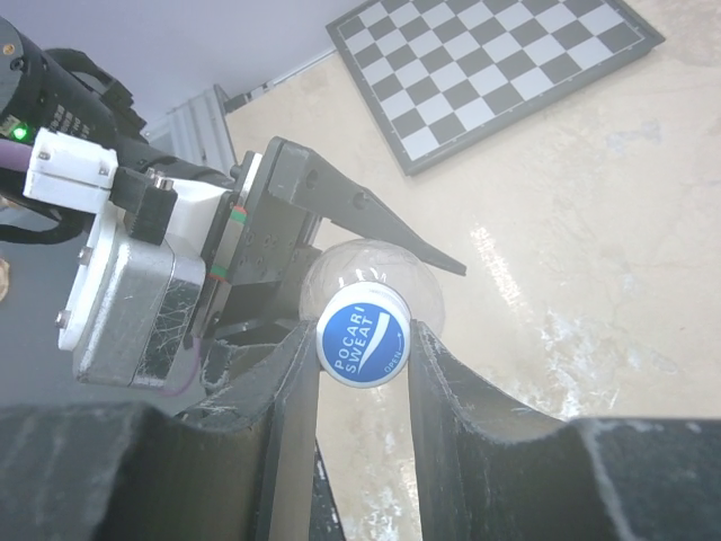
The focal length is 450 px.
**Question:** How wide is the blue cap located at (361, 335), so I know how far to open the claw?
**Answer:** 0.027 meters

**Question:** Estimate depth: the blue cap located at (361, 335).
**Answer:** 0.131 meters

